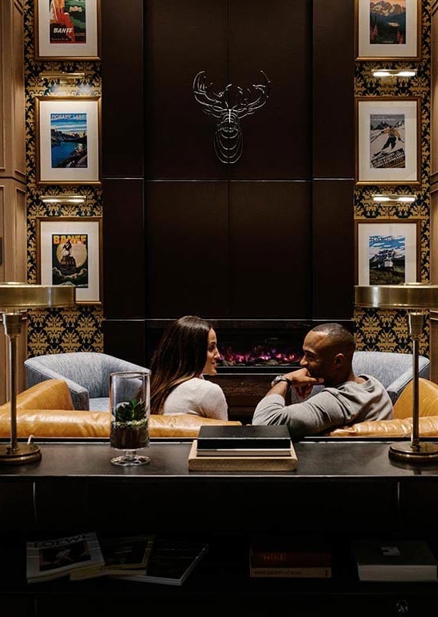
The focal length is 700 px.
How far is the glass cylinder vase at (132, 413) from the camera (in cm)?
198.7
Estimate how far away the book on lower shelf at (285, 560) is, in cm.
193.1
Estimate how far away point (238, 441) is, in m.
1.912
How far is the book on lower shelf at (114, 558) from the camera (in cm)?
197.9
